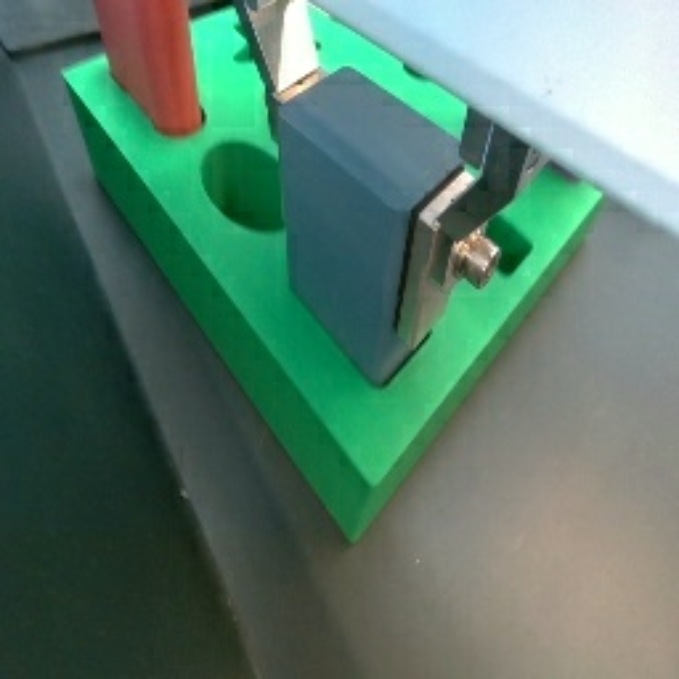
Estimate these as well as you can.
Tell me the distance between the camera and pixel column 221, row 261. I need it in cm. Reply in plain English.
The depth of pixel column 221, row 261 is 17.0 cm.
Who is nearer to the camera, pixel column 46, row 216 or pixel column 308, row 128? Reply in plain English.
Comparing how far pixel column 46, row 216 and pixel column 308, row 128 are from the camera, the nearer is pixel column 308, row 128.
Give me the range from the camera to pixel column 176, row 550. I need it in cm. Reply in plain English.
Pixel column 176, row 550 is at a depth of 14.6 cm.
Quick check: how far is pixel column 221, row 261 from pixel column 595, row 529? I need it in cm. Reply in plain English.
A string stretched from pixel column 221, row 261 to pixel column 595, row 529 would measure 18.9 cm.
